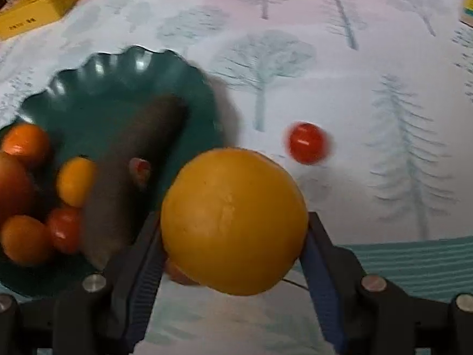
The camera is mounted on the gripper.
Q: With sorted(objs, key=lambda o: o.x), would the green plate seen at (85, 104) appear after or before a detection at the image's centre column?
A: before
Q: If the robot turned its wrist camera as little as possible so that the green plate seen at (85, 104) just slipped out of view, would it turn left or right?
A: right
